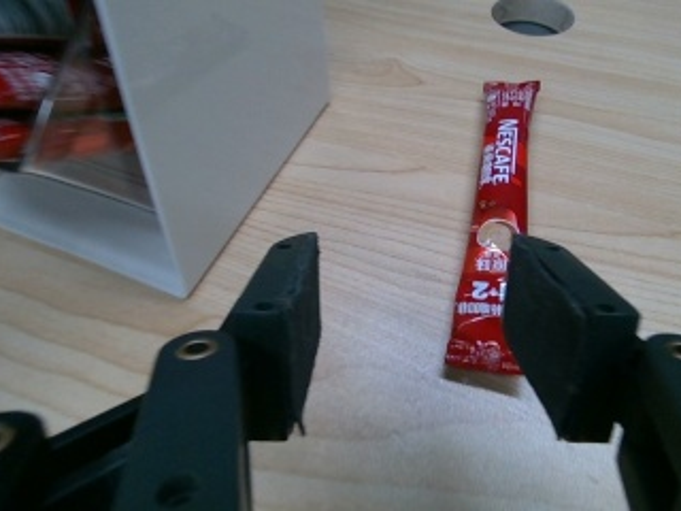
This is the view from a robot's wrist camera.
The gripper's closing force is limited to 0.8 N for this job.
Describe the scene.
Two black gripper fingers reach over a light wooden table where a slim red packet lies. A white box or holder with red items inside stands on the left. There is a round hole in the table near the top right.
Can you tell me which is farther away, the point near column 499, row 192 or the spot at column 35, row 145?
the point near column 499, row 192
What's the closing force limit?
The closing force limit is 0.8 N.
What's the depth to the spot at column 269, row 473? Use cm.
13.8cm
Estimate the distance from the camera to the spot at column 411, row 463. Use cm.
13.6cm
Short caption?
Gripper near a coffee sachet
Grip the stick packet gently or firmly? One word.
Gently
